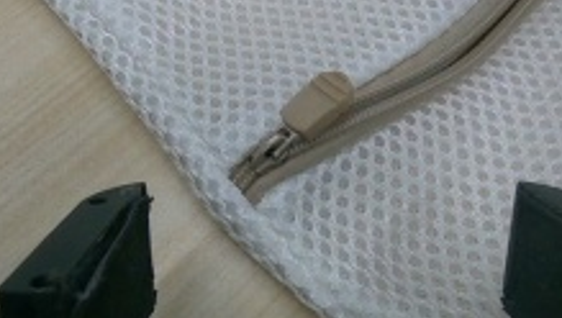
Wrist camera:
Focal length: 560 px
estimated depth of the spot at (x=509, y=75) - 14.3 centimeters
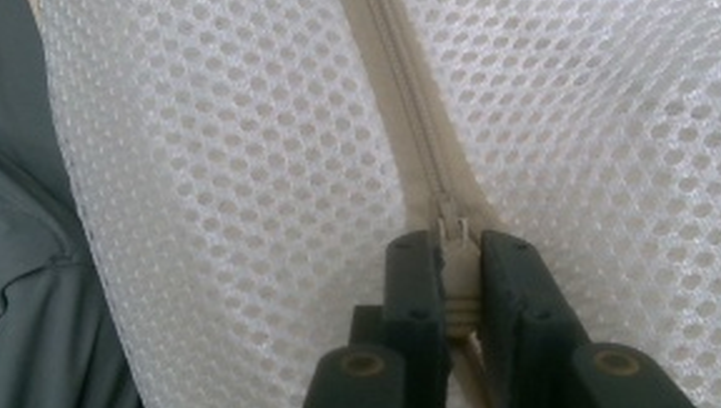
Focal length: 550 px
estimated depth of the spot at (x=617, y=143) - 10.5 centimeters
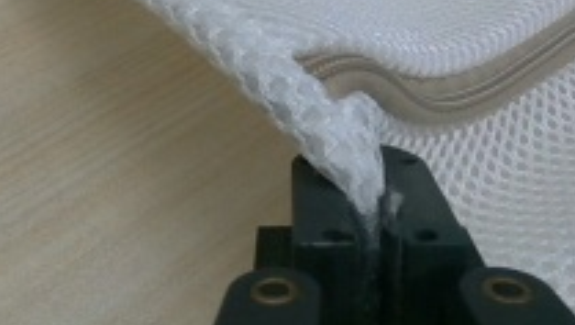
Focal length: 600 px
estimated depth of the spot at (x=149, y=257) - 13.6 centimeters
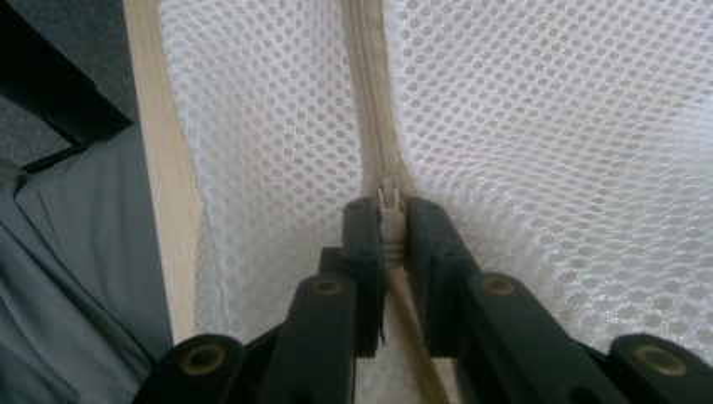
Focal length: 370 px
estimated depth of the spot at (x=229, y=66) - 12.2 centimeters
